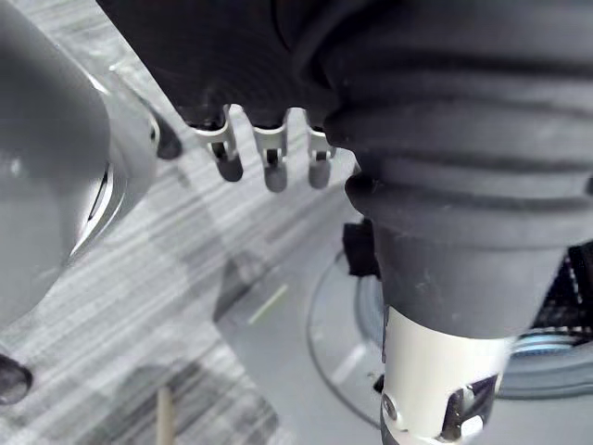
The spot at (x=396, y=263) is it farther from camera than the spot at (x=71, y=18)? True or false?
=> false
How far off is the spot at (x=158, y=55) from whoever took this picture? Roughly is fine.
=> 8 cm
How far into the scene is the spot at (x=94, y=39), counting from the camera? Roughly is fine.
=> 50 cm
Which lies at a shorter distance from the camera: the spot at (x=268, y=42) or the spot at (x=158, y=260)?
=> the spot at (x=268, y=42)
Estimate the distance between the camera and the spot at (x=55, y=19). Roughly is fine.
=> 47 cm
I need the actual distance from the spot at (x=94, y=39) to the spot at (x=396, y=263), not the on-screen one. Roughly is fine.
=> 69 cm
